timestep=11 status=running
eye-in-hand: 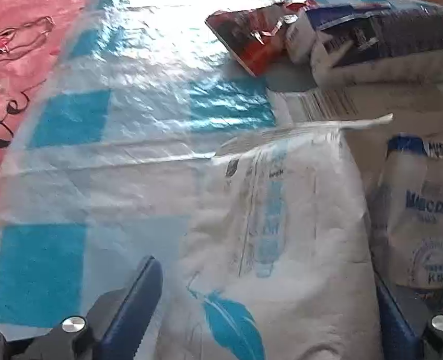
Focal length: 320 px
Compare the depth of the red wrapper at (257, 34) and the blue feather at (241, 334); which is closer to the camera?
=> the blue feather
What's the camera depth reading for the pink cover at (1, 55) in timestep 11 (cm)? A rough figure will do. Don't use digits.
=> forty-eight centimetres
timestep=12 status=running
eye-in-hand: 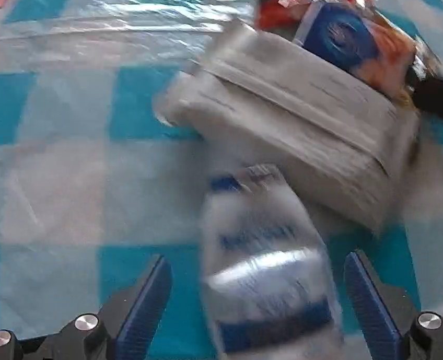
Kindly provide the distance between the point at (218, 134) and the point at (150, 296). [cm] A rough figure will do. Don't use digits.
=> nine centimetres
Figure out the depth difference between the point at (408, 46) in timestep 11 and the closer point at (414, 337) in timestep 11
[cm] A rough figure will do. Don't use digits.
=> ten centimetres
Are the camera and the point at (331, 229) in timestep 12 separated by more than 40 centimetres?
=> no
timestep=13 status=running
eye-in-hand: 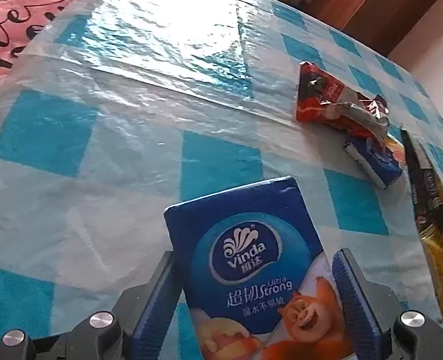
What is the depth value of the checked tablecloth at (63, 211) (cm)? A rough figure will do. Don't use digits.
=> fourteen centimetres
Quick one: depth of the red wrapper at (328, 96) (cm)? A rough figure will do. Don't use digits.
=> twenty-seven centimetres
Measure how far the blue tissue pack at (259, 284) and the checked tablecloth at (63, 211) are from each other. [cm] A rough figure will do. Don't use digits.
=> ten centimetres
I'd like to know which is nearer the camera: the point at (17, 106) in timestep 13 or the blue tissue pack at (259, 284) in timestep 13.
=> the blue tissue pack at (259, 284) in timestep 13
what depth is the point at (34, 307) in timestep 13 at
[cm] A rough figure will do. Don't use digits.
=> eleven centimetres
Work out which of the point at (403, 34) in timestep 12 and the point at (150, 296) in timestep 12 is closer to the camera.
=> the point at (150, 296) in timestep 12
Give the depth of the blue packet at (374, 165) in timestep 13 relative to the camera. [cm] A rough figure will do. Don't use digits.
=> twenty-six centimetres
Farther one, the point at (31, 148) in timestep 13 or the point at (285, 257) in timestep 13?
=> the point at (31, 148) in timestep 13
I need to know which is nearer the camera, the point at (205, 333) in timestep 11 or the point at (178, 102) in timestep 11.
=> the point at (205, 333) in timestep 11
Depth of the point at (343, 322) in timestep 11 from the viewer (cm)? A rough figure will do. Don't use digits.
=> eight centimetres
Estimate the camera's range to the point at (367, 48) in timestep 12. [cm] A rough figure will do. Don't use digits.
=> nineteen centimetres
